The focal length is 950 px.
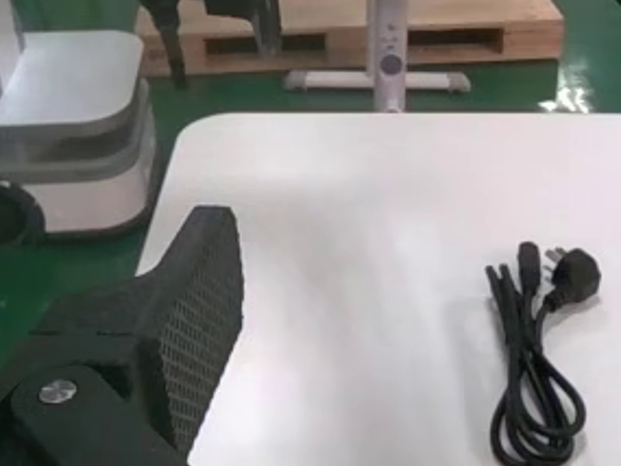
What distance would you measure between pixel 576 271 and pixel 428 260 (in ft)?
0.398

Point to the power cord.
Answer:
(539, 369)

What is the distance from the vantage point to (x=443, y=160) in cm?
82.9

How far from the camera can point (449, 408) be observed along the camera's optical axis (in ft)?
1.981

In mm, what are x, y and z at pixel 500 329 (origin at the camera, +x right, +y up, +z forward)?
(131, -67, 646)

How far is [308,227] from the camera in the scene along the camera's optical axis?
77.1cm

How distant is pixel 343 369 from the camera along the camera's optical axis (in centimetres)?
64.4

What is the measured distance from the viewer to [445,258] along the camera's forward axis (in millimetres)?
722

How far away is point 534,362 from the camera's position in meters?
0.590

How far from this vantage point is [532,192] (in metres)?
0.775

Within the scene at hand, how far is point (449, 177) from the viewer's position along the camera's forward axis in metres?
0.807

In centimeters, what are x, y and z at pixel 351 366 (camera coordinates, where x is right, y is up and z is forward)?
(3.0, -8.9, 64.2)

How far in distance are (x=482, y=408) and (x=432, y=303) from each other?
0.105m
